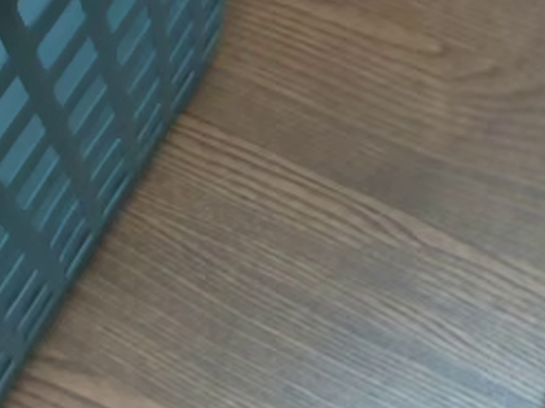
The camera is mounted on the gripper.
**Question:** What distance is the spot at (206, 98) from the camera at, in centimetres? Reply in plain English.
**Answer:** The spot at (206, 98) sits about 45.7 cm away.

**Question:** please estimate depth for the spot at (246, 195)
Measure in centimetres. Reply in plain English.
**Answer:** About 42.8 cm.

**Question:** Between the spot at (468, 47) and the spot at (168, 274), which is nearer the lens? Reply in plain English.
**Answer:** That's the spot at (168, 274).

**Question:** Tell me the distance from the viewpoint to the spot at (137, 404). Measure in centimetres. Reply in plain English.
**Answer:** Maybe 37.7 cm.

